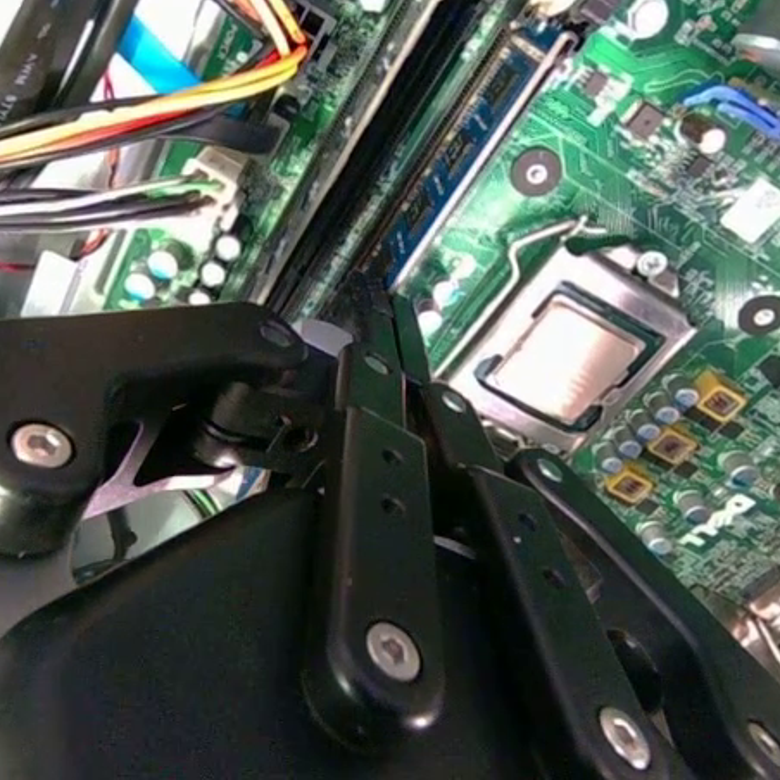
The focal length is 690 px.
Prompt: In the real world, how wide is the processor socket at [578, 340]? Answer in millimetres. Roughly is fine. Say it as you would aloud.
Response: fifty-five millimetres

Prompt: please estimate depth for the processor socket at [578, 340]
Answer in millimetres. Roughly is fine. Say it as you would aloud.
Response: one hundred eighty-two millimetres

